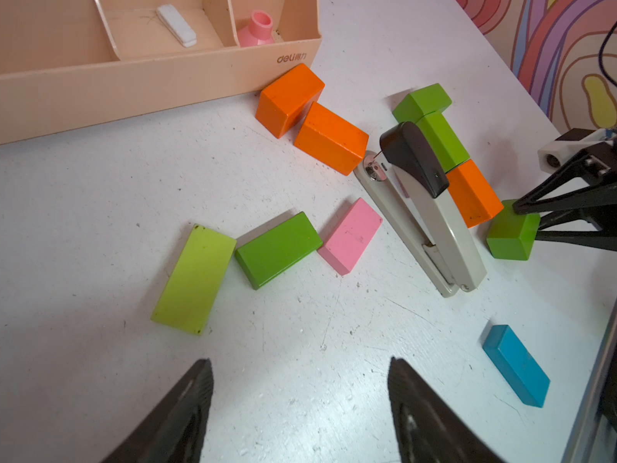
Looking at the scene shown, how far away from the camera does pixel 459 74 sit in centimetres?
39.7

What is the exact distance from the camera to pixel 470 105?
1.242 ft

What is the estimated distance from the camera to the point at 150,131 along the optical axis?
0.19 metres

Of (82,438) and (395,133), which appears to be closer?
(82,438)

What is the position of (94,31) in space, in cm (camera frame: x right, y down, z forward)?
(-13.0, -11.3, 15.0)

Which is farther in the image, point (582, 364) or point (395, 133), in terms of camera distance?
point (582, 364)

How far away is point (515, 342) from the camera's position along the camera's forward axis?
0.792 feet

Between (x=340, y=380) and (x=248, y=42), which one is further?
(x=248, y=42)

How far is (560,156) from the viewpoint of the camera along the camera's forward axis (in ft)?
0.98

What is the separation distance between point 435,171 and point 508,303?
166 millimetres

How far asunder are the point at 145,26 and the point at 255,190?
0.13 meters

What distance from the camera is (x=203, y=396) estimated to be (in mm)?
86

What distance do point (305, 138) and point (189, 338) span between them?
0.554 ft

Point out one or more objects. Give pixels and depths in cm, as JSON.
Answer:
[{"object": "organiser", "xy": [127, 76], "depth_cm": 15.5}]

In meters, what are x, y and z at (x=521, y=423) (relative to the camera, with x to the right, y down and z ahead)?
(0.184, 0.156, 0.234)

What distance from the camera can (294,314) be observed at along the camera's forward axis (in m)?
0.19

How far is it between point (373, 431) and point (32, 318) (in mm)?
218

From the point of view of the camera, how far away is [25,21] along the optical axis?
13.0 cm
